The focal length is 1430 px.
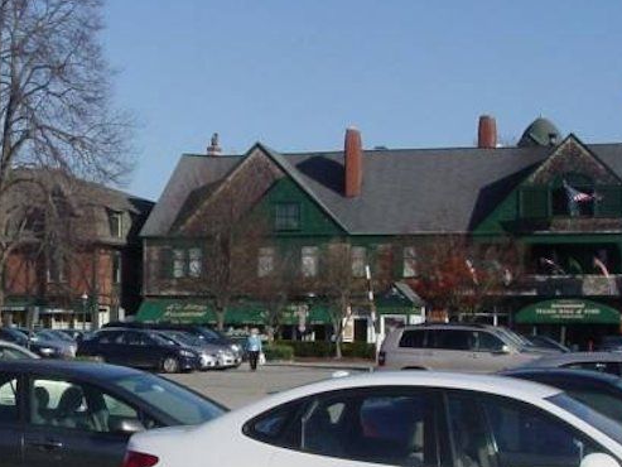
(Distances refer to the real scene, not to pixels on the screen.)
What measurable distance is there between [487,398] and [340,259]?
61.0m

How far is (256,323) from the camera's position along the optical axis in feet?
252

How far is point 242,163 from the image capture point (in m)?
79.4

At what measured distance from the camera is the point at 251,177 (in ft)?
261

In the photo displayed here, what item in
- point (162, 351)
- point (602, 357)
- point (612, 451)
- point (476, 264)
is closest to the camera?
point (612, 451)

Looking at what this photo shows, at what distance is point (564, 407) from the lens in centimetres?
823

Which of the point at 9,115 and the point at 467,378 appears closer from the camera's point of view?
the point at 467,378

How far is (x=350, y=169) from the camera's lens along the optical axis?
80.2 meters

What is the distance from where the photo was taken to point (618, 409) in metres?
13.9

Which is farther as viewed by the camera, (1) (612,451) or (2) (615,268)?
(2) (615,268)

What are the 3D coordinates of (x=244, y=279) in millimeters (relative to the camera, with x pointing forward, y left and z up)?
(70894, 3311, -2280)

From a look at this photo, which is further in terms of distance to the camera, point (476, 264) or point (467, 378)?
point (476, 264)

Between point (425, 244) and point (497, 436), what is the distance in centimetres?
6430

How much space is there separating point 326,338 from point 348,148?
443 inches

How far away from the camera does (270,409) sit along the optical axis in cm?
855

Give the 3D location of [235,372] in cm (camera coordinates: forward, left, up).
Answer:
(5048, 267, -491)

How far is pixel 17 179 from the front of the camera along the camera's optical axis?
54.4 metres

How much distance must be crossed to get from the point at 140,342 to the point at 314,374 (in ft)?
21.6

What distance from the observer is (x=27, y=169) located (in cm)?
5468

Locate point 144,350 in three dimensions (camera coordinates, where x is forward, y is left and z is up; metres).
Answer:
(48.78, 5.70, -4.01)

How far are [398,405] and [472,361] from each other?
979 inches

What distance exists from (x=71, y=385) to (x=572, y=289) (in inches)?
2587

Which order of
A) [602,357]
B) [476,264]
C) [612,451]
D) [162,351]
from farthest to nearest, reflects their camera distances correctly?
1. [476,264]
2. [162,351]
3. [602,357]
4. [612,451]
